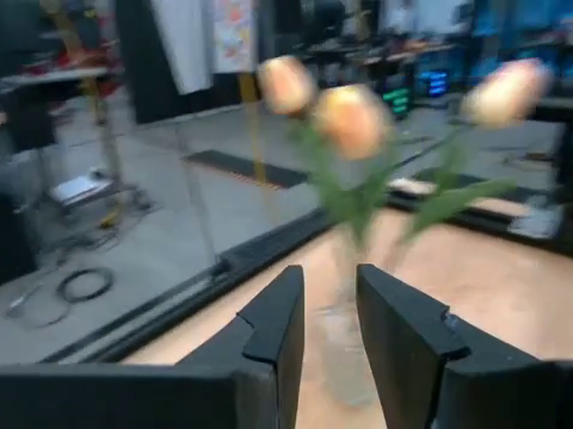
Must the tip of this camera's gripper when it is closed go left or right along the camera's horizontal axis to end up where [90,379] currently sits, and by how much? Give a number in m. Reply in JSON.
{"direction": "left", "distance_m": 0.029}

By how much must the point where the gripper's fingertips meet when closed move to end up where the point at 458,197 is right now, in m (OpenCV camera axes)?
(0.119, -0.033, 0.180)

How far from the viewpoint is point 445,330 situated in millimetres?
66

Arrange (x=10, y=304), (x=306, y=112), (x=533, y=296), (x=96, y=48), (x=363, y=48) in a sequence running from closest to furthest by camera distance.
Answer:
(x=306, y=112)
(x=533, y=296)
(x=10, y=304)
(x=96, y=48)
(x=363, y=48)

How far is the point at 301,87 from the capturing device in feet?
1.056

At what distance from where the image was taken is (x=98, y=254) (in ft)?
7.735

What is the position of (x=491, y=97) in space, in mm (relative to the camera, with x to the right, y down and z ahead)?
(144, -83, 269)

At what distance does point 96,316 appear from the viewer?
72.04 inches

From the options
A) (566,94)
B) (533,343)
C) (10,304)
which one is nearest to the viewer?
(533,343)

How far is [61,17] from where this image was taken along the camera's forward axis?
2.557 m

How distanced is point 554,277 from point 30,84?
284.3cm

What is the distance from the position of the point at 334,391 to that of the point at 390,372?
353mm

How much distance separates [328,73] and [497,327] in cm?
449.7

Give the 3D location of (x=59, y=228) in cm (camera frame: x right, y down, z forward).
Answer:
(-154.2, 9.3, 262.2)

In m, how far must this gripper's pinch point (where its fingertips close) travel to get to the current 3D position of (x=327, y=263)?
0.551

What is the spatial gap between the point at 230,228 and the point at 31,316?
123.2 centimetres

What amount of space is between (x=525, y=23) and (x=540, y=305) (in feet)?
3.144

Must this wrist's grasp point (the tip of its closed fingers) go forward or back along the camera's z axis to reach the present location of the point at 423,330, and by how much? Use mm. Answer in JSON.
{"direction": "back", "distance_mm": 43}

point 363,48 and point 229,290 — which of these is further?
point 363,48

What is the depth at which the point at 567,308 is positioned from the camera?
1.745ft

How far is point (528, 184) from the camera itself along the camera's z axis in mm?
3013

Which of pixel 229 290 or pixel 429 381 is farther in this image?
pixel 229 290

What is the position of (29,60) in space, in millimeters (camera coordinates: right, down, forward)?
(-1663, -1000, 2503)

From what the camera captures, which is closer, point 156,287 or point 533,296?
point 533,296

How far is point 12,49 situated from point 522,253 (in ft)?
9.804

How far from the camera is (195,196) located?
3183mm

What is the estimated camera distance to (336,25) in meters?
4.414
